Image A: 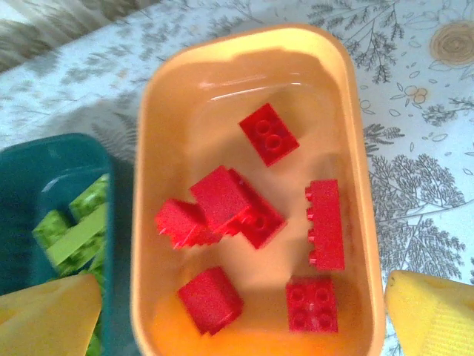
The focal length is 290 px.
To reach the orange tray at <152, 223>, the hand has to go left.
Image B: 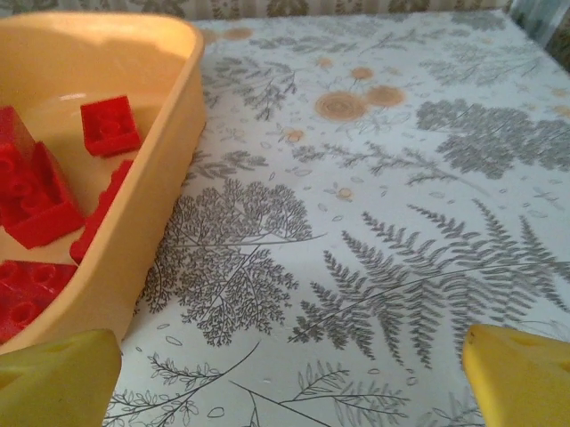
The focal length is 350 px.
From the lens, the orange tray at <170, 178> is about 7 inches away.
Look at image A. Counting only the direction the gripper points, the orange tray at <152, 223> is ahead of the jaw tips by 5 inches.
